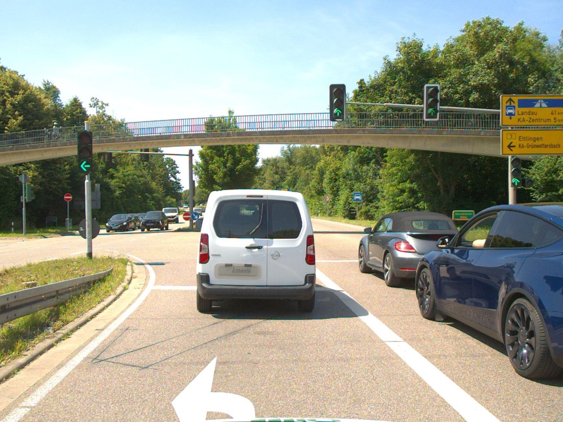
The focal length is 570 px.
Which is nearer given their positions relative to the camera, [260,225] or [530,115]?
[260,225]

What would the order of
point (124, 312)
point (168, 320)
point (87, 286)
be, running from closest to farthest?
point (168, 320), point (124, 312), point (87, 286)

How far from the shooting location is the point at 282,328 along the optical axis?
752 centimetres

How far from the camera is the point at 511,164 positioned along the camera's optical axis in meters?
48.0

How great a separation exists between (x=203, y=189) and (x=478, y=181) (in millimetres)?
24951

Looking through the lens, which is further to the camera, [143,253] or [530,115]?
[530,115]

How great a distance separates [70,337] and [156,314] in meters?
1.71

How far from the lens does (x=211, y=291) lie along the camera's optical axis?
309 inches

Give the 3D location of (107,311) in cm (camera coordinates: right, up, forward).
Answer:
(-263, -144, 851)

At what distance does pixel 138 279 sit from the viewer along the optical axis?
12435 mm

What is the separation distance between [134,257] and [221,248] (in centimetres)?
1088

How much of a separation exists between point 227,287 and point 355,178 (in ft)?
176

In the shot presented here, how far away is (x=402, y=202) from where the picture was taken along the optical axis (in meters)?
46.9

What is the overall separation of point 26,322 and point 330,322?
392 centimetres

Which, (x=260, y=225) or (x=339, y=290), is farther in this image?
(x=339, y=290)

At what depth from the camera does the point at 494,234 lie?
6488 millimetres

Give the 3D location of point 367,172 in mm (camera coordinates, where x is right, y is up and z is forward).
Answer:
(8644, 3670, 57731)

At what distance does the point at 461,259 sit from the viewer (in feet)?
23.6

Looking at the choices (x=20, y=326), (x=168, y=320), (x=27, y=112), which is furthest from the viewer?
(x=27, y=112)

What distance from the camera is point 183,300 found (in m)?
9.48

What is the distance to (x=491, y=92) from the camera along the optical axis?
120 feet

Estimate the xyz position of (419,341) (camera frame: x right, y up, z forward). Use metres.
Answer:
(1.63, -1.46, 6.75)

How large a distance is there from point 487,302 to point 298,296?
2596 millimetres
